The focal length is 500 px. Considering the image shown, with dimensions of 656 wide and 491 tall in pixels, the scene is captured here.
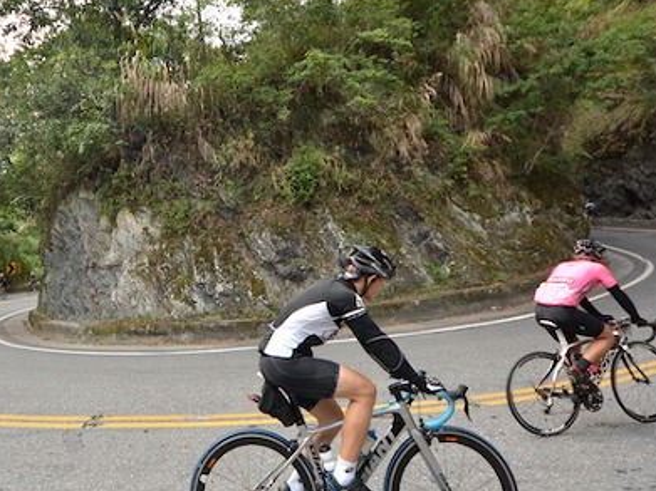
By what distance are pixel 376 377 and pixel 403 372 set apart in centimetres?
371

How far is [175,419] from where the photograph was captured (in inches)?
202

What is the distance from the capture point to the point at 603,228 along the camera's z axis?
2569 cm

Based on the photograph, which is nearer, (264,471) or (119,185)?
(264,471)

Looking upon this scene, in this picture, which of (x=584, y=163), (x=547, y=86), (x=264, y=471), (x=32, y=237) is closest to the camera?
(x=264, y=471)

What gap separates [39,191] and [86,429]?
10.7 m

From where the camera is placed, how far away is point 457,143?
13.1 meters

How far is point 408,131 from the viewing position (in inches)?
494

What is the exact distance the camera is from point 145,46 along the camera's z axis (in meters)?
11.9

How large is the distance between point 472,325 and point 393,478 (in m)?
6.92

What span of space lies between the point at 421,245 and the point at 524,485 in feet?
26.4

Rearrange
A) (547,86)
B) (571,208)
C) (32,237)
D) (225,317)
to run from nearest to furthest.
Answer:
(225,317) < (547,86) < (571,208) < (32,237)

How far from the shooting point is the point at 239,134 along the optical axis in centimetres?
1192

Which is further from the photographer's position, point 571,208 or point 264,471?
point 571,208

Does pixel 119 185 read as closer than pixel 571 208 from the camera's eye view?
Yes

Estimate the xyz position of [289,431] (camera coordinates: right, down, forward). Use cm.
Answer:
(-44, 182, 517)

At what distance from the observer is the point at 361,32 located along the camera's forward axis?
11893 millimetres

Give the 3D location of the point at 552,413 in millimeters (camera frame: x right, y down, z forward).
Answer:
(1910, 1466, 5196)

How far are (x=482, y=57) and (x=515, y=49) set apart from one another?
3.21 feet

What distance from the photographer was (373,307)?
33.2ft

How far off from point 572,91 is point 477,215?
358 centimetres

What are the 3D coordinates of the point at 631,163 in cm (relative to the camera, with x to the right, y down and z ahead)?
(1288, -381, 2541)

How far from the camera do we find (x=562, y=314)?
17.3 feet
